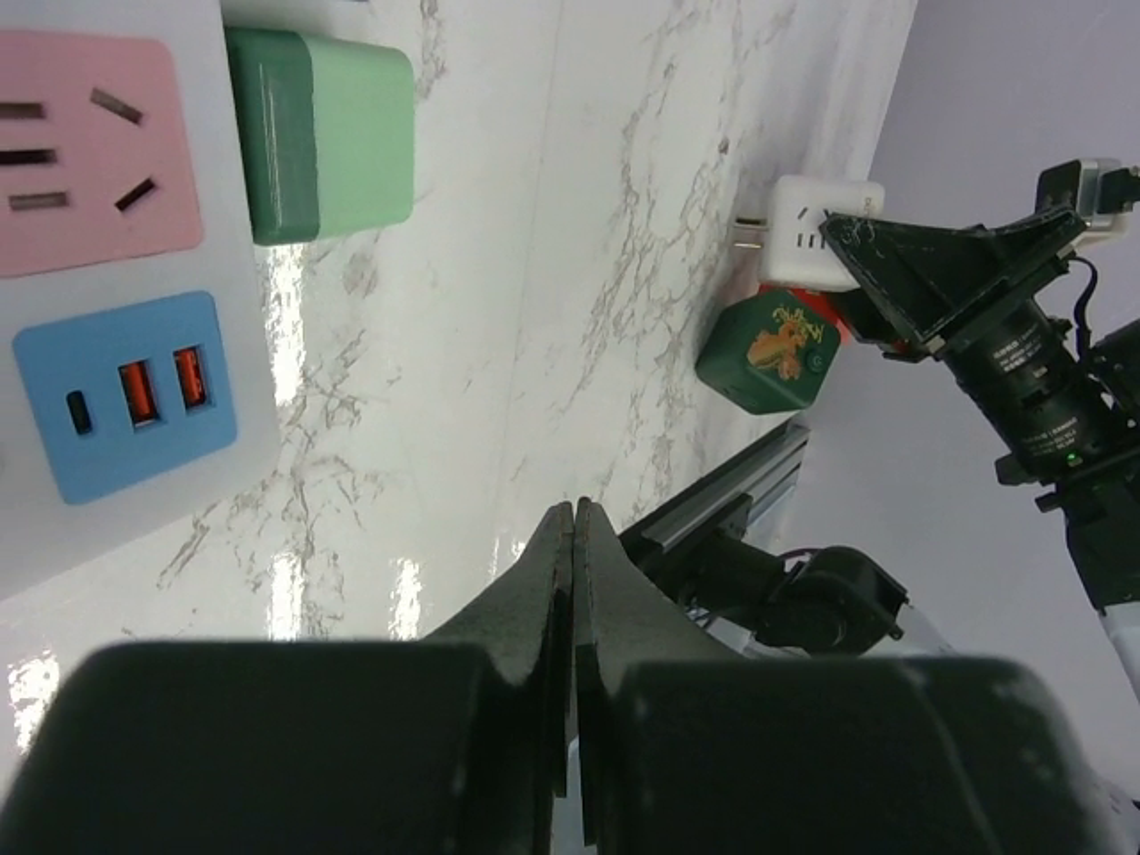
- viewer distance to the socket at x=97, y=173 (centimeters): 11.1
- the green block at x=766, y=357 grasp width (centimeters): 7.3
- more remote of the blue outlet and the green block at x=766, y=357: green block
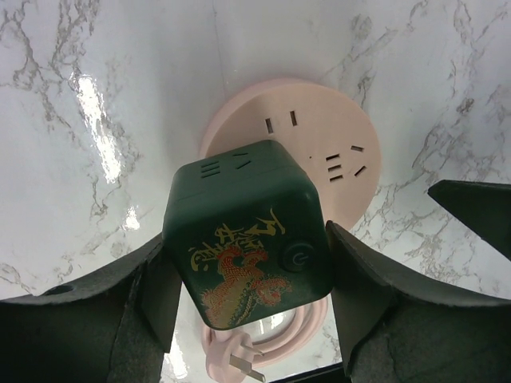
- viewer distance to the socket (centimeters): 15.9
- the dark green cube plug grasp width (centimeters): 5.4
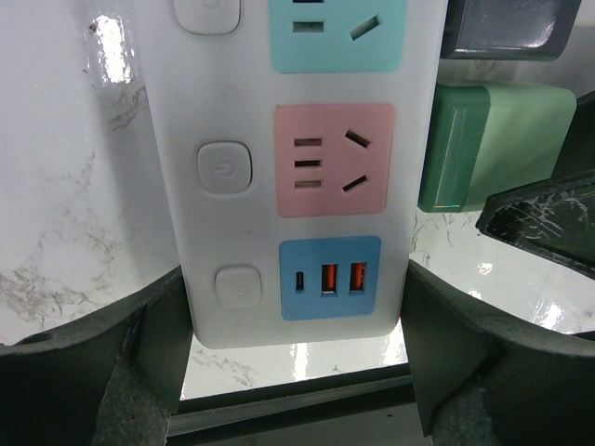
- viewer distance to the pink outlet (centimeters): 10.3
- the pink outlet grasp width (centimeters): 3.3
